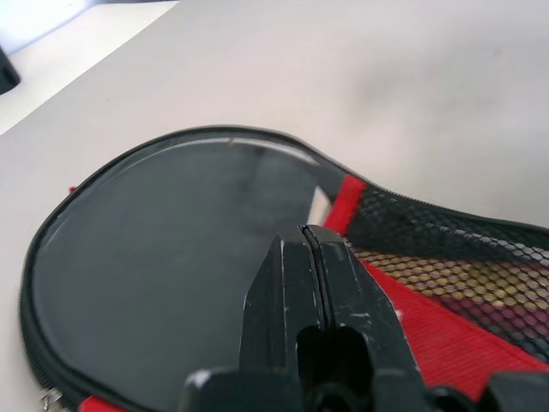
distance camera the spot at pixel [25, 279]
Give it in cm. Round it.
Its depth is about 19 cm.
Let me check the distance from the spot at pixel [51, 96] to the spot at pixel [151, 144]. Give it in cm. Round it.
Straight line: 28 cm.
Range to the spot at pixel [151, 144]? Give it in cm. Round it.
About 24 cm from the camera.
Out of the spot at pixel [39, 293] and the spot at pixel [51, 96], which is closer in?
The spot at pixel [39, 293] is closer.
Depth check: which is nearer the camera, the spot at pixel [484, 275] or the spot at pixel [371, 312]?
The spot at pixel [371, 312] is the nearer one.
